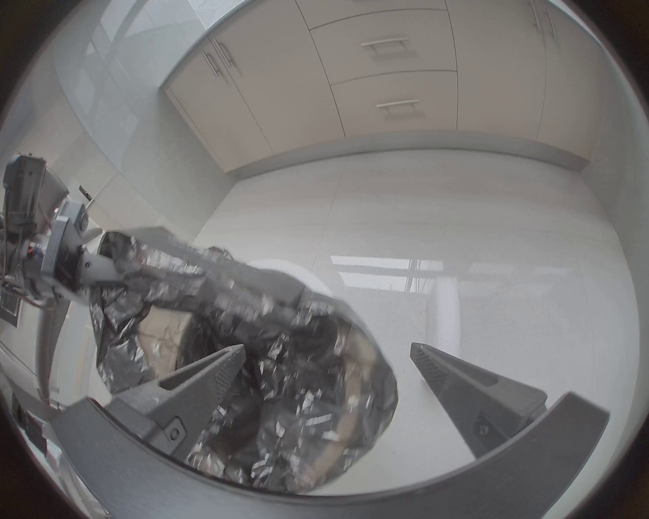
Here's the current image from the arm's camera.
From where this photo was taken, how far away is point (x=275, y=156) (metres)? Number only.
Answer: 0.831
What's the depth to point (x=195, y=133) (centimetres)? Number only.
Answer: 71.3
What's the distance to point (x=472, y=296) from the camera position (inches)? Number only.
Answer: 11.8
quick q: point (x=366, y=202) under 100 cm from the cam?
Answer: yes
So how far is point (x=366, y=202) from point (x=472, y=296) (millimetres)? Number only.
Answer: 407
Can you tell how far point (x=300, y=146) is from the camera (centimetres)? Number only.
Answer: 72.8
